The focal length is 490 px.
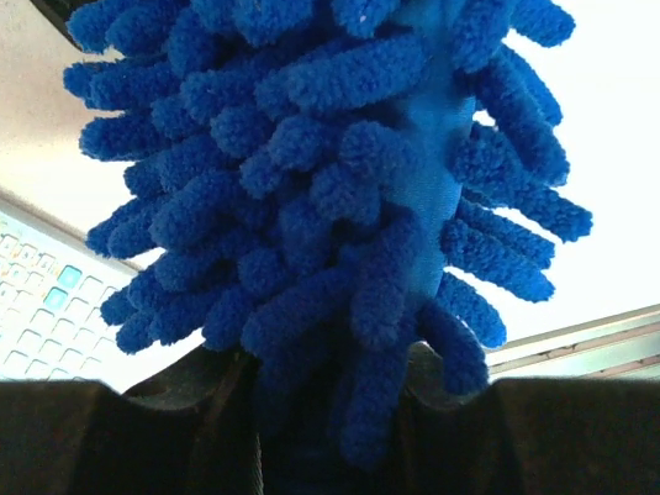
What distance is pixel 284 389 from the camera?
9.0 cm

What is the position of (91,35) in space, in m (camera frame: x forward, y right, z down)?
(0.096, -0.048, -0.043)

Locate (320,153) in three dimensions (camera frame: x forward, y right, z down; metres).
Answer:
(0.077, -0.002, -0.015)

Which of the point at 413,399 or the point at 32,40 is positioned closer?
the point at 413,399

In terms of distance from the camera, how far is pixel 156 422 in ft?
0.144

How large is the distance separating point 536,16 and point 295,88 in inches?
1.75

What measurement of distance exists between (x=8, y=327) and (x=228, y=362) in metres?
0.195

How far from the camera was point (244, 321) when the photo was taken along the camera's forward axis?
0.303ft

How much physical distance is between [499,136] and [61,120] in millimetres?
207

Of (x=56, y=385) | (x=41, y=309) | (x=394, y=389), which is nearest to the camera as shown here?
(x=56, y=385)

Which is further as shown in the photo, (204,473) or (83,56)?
(83,56)

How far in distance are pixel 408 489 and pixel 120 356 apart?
21.9 centimetres

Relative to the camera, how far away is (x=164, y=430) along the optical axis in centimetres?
4.5

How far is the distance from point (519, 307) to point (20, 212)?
295 mm

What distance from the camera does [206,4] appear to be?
79 millimetres

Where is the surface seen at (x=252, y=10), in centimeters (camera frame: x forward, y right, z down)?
(7.2, -1.2, -3.6)

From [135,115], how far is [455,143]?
0.202 feet

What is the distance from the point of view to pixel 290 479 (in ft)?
0.315

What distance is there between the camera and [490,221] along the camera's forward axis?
93mm

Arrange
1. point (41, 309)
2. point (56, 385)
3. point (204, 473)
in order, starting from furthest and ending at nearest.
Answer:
point (41, 309) > point (204, 473) > point (56, 385)

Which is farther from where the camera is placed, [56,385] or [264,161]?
[264,161]

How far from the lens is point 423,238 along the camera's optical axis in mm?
84

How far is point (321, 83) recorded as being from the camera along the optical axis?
71mm
